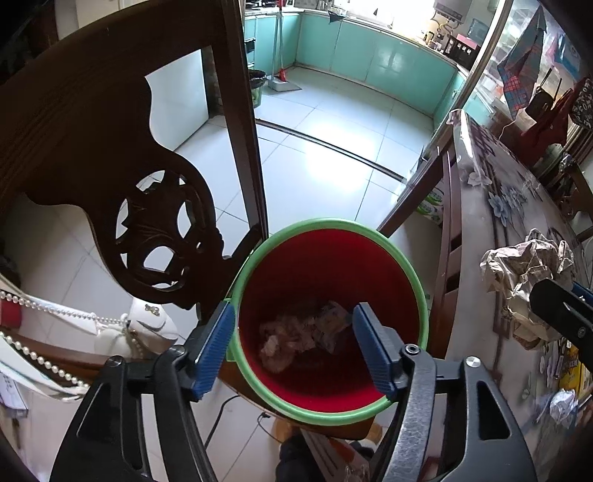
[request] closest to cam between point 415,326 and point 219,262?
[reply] point 415,326
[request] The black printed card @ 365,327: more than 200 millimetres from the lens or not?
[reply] not in frame
